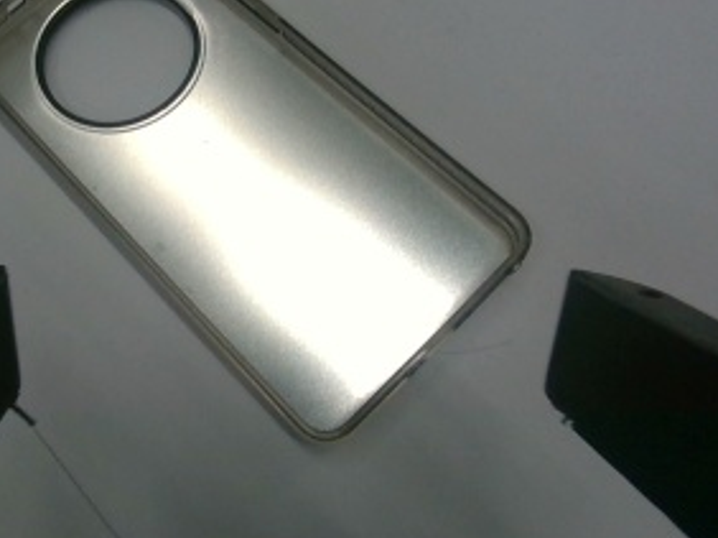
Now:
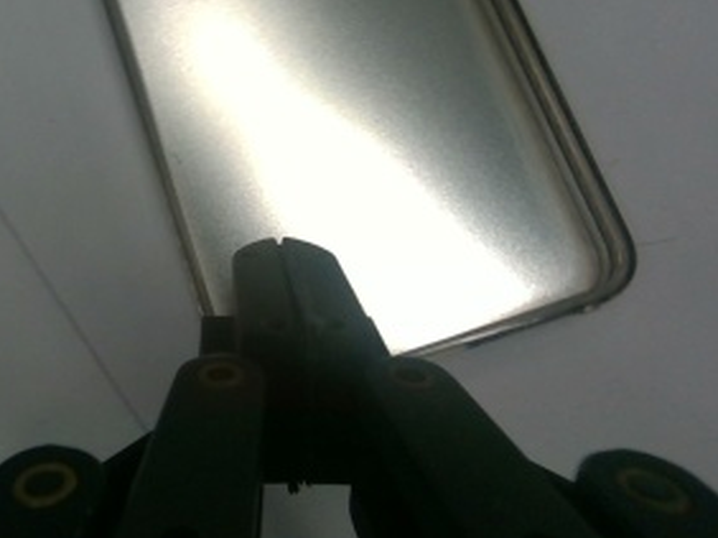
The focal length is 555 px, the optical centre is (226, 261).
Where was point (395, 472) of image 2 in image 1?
on the gripper
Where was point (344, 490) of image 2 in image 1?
out of view
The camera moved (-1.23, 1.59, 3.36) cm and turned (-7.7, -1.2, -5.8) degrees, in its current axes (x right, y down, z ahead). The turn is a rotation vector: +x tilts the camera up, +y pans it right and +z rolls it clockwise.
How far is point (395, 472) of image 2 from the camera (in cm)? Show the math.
Same point in image 1: it moves with the camera, so can't triangulate
Depth ≈ 5.9 cm
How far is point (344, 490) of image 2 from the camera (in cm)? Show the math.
Same point in image 1: out of view, so can't triangulate
Depth ≈ 10.3 cm
